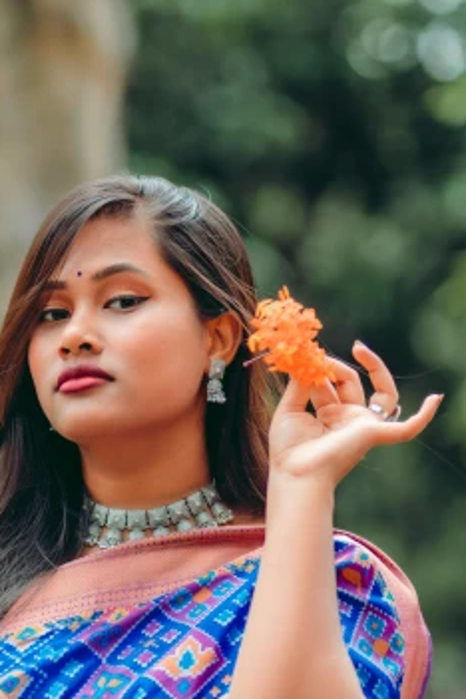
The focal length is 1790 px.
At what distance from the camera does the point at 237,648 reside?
1828 mm

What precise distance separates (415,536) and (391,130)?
7.13m

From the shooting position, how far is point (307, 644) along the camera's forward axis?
1.63 m

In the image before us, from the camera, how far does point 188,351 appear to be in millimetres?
1958

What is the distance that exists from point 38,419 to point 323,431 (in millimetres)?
459

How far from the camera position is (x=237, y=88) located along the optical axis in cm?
1334

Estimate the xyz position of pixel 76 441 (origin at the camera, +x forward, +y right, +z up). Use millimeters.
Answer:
(1960, -172, -101)

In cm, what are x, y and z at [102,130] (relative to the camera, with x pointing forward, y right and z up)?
(780, -57, 96)

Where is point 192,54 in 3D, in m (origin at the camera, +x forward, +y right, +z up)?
(13.36, -0.31, 2.21)

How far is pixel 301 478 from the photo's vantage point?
5.59ft

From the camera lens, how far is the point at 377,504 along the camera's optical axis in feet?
58.8

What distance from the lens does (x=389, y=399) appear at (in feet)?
5.98

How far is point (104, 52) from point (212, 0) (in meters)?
5.28

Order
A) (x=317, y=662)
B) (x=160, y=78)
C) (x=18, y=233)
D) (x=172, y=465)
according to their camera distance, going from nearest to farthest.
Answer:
(x=317, y=662)
(x=172, y=465)
(x=18, y=233)
(x=160, y=78)

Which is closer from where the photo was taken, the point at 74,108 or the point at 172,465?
the point at 172,465

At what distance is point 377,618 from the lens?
187cm

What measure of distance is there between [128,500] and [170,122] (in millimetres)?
11373

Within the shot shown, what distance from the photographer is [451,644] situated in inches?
1083

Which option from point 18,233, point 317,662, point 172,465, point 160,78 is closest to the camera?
point 317,662

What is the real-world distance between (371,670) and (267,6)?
1210cm

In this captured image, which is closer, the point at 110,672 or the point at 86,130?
the point at 110,672

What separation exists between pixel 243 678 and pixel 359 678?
0.19 metres

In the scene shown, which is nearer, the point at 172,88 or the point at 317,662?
the point at 317,662
